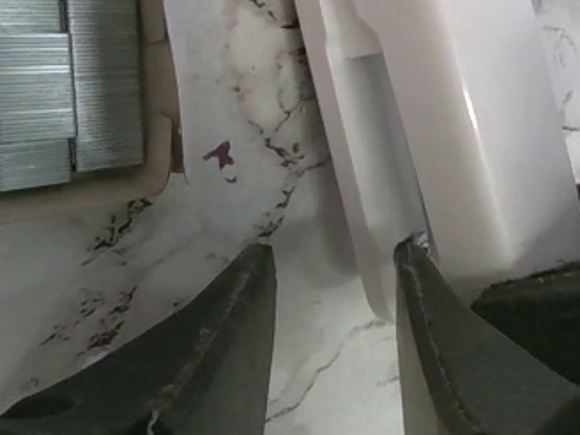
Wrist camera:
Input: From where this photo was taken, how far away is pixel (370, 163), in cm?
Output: 16.0
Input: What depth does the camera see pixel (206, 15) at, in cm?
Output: 14.9
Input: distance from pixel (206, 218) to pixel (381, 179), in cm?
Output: 3.7
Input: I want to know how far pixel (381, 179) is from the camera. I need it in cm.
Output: 16.2
